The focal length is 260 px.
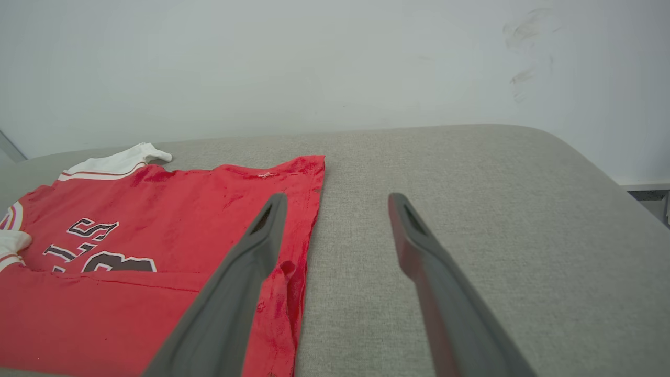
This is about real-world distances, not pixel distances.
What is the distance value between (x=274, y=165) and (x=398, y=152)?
170mm

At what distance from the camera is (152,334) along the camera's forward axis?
0.185 metres

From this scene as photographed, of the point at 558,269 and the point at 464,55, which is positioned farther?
the point at 464,55

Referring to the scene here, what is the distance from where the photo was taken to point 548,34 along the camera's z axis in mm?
462

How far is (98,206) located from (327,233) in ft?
0.985

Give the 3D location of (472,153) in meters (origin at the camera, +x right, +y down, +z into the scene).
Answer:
(0.184, -0.043, 0.336)

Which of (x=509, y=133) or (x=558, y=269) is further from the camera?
(x=509, y=133)

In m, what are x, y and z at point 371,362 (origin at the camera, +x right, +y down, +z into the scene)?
(0.025, 0.116, 0.164)

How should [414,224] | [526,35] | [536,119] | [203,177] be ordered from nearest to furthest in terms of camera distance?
1. [414,224]
2. [203,177]
3. [526,35]
4. [536,119]

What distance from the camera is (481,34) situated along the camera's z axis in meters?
0.475

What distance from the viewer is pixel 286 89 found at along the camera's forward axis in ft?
1.856

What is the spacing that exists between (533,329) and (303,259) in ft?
0.569

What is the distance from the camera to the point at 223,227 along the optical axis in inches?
10.28

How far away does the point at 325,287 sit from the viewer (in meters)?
0.203

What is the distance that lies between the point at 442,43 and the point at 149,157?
1.837 ft

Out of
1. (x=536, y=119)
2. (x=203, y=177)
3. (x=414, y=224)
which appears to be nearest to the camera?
(x=414, y=224)

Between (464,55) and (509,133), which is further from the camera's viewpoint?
(464,55)

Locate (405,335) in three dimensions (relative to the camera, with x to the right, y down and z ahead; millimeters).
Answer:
(50, 104, 173)

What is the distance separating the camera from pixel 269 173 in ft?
1.057

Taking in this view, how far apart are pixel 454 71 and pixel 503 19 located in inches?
4.57

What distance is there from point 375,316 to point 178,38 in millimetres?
627

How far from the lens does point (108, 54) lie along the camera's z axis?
54.7cm

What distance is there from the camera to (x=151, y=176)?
0.333m
